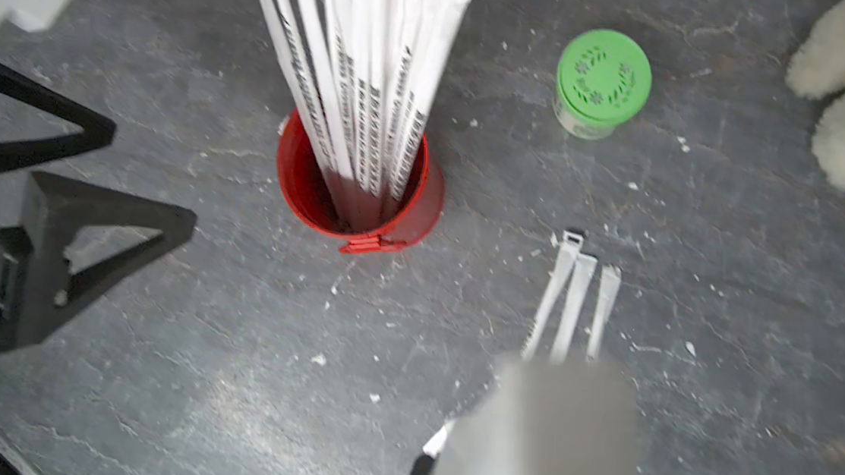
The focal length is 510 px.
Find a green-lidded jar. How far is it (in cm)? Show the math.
Location: (604, 73)
Edges: (557, 82), (650, 87)
Span in pixels = √((650 − 557)² + (87 − 82)²) = 93 px
Physical span ≈ 6.7 cm
Depth = focal length × physical span ÷ span in pixels = 510 × 6.7 ÷ 93 = 36.7 cm
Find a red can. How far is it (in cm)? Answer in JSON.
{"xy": [316, 209], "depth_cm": 35.7}
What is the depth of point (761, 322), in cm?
38.6
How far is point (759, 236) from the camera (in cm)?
39.6
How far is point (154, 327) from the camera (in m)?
0.42
